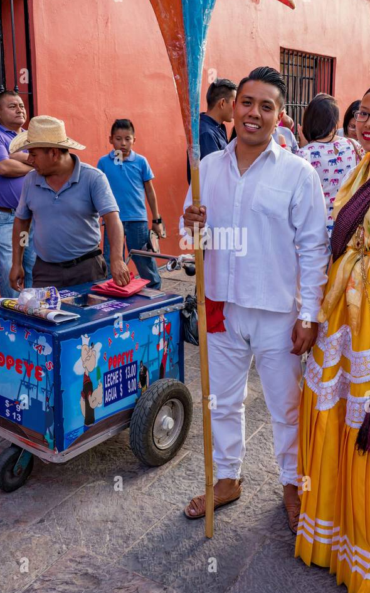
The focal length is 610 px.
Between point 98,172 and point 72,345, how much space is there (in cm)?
124

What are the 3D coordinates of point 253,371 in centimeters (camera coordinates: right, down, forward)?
(55, 59, 486)

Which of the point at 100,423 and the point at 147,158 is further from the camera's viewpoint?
the point at 147,158

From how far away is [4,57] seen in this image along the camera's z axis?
5.43 metres

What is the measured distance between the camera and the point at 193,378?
4632 mm

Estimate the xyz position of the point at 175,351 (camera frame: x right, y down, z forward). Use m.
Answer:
(-0.05, 0.32, 3.57)

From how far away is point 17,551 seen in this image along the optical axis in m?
2.77

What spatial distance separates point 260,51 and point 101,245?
4086 mm

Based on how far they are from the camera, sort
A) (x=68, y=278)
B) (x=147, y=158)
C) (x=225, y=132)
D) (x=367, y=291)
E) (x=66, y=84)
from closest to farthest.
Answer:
(x=367, y=291)
(x=68, y=278)
(x=225, y=132)
(x=66, y=84)
(x=147, y=158)

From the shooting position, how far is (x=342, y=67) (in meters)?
11.1

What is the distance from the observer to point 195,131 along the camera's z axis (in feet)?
8.30

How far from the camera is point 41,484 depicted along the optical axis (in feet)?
10.7

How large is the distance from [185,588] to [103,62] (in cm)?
513

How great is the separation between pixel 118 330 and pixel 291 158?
1.22 meters

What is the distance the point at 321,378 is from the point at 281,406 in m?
0.35

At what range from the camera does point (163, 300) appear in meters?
3.39

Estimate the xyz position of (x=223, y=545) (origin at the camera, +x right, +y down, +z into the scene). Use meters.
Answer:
(0.17, 1.10, 2.75)

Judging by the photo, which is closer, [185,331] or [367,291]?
[367,291]

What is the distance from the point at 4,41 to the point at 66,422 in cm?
395

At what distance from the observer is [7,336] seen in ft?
9.95

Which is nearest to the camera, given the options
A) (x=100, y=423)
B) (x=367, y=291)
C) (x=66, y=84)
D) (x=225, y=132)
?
(x=367, y=291)

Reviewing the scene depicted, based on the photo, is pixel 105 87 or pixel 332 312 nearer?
pixel 332 312

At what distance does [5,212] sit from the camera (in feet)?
16.4
